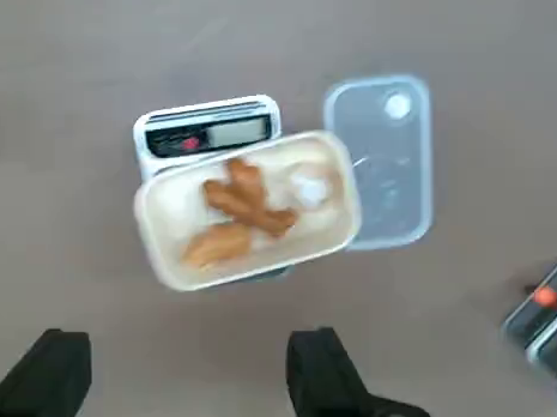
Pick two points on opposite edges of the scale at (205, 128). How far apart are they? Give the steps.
True span: about 15.5 cm
Edges: (135, 150), (275, 105)
Apparent span = sqrt((275 - 135)^2 + (150 - 105)^2) = 147 px
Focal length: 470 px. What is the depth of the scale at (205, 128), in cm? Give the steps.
Distance from the camera = focal length * true span / apparent span = 470 * 15.5 / 147 = 49.6 cm
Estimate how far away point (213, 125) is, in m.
0.487
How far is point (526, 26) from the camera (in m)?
0.480
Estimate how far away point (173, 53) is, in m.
0.486
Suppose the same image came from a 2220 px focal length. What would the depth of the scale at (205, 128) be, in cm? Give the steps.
Distance from the camera = focal length * true span / apparent span = 2220 * 15.5 / 147 = 234.1 cm
